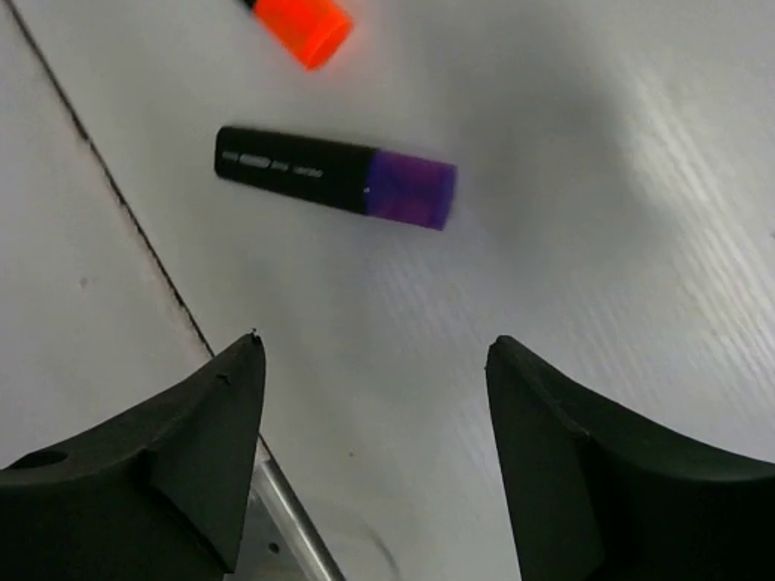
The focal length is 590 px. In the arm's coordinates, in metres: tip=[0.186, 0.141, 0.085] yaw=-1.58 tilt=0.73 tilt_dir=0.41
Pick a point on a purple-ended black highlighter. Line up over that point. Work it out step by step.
Purple-ended black highlighter: at (356, 179)
Spot straight below the gripper: (460, 272)
Offset right in the image ≈ -0.038 m
Offset up in the image ≈ 0.038 m
Image right, in the arm's axes = (cos(yaw), sin(yaw)) = (cos(-1.58), sin(-1.58)) = (-0.009, -1.000)
Image up, in the arm's axes = (-sin(yaw), cos(yaw)) = (1.000, -0.009)
Move = offset right × image right + offset up × image up = -0.038 × (-0.009, -1.000) + 0.038 × (1.000, -0.009) = (0.038, 0.038) m
Target = tip + move = (0.186, 0.141) + (0.038, 0.038) = (0.224, 0.179) m
Distance to move = √(0.038² + 0.038²) = 0.054 m
Lined up already (within 0.02 m)? 0.054 ≥ 0.02, so no
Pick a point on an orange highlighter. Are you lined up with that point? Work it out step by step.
Orange highlighter: at (294, 8)
Spot straight below the gripper: (460, 272)
Offset right in the image ≈ -0.063 m
Offset up in the image ≈ 0.102 m
Image right, in the arm's axes = (cos(yaw), sin(yaw)) = (cos(-1.58), sin(-1.58)) = (-0.009, -1.000)
Image up, in the arm's axes = (-sin(yaw), cos(yaw)) = (1.000, -0.009)
Move = offset right × image right + offset up × image up = -0.063 × (-0.009, -1.000) + 0.102 × (1.000, -0.009) = (0.103, 0.062) m
Target = tip + move = (0.186, 0.141) + (0.103, 0.062) = (0.289, 0.203) m
Distance to move = √(0.103² + 0.062²) = 0.120 m
Lined up (within 0.02 m)? 0.120 ≥ 0.02, so no
